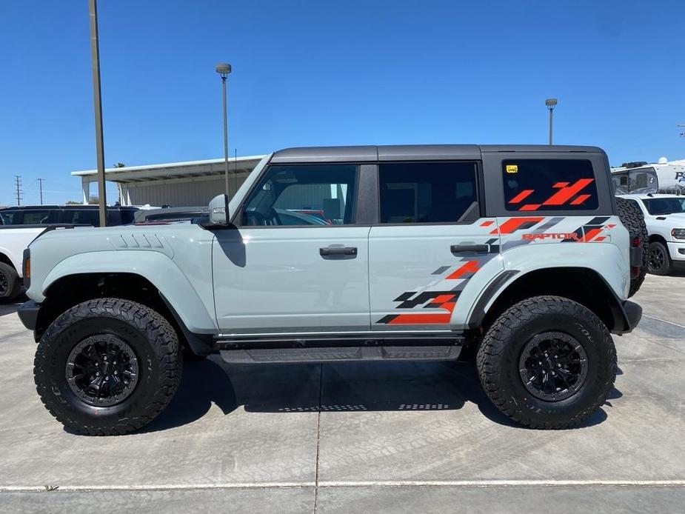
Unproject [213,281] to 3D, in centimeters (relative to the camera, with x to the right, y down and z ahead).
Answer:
(-90, 17, 341)

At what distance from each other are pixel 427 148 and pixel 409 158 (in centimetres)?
18

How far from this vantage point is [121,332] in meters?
3.36

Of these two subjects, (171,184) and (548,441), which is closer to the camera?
(548,441)

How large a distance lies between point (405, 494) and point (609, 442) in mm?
1549

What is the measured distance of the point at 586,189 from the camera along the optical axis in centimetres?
354

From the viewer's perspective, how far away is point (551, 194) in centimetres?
354

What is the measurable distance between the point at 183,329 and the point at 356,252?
1.34m

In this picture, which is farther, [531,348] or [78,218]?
[78,218]

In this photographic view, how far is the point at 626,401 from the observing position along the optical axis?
397 centimetres

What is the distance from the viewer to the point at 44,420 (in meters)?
3.73

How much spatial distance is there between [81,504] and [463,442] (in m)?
2.33

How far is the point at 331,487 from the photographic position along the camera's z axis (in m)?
2.78

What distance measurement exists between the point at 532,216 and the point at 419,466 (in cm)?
186

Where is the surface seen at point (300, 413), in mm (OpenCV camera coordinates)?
(-327, 1212, 3797)

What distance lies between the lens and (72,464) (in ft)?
10.1

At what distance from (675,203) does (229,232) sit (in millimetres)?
11571

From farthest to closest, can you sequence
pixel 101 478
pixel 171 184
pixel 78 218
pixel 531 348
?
1. pixel 171 184
2. pixel 78 218
3. pixel 531 348
4. pixel 101 478

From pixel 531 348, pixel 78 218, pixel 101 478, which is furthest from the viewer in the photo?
pixel 78 218

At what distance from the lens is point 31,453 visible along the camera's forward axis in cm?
321

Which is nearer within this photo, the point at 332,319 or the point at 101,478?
the point at 101,478

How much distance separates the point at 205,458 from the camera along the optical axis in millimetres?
3123

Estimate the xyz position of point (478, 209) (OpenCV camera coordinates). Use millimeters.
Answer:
(976, -342, 3512)
